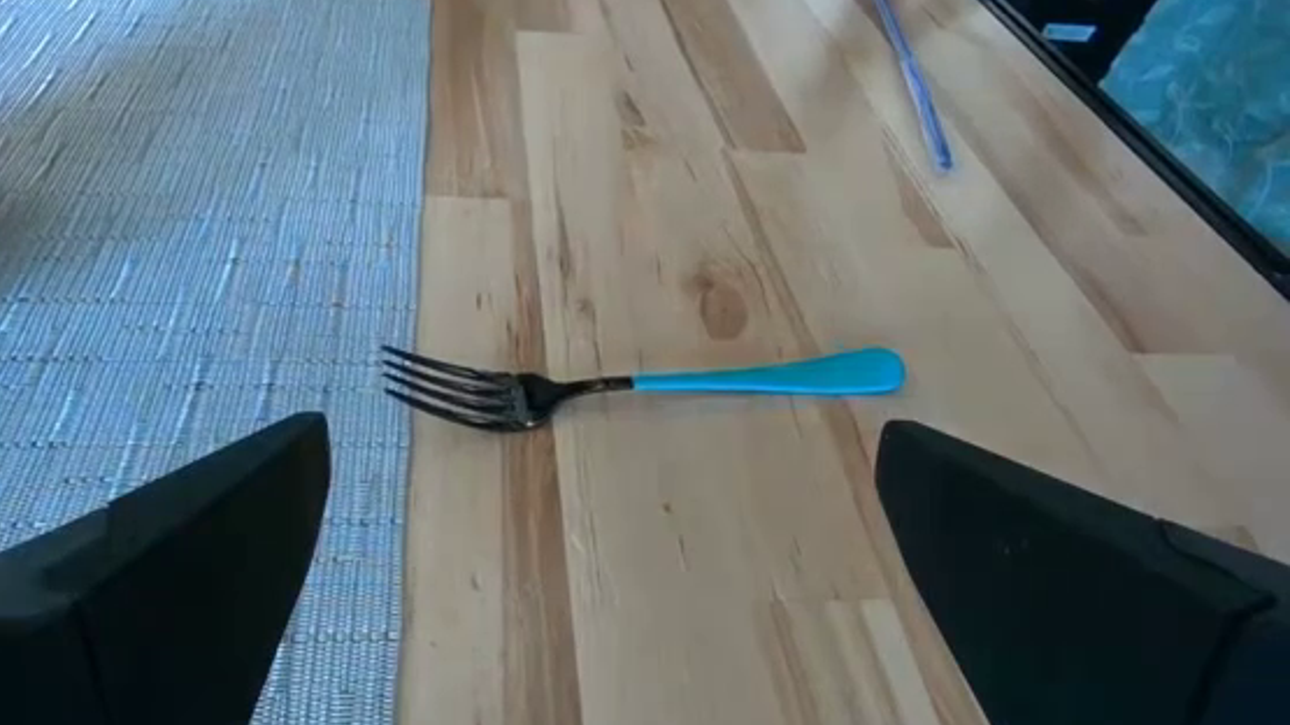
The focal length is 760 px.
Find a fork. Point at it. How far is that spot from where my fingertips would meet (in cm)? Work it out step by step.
Where the fingertips would meet: pixel (622, 460), depth ≈ 11.0 cm
Fork: pixel (491, 400), depth ≈ 23.3 cm
Forward = object depth - fingertip depth = 23.3 - 11.0 = 12.3 cm
Right of the fingertips ≈ -2.9 cm
Down from the fingertips ≈ 0.3 cm
Straight-line distance = √(forward² + right² + down²) = √(12.3² + (-2.9)² + 0.3²) = 12.6 cm
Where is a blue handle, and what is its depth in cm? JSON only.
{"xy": [863, 370], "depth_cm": 25.9}
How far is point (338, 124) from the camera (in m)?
0.324
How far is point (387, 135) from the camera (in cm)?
32.3
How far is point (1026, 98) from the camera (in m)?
0.420
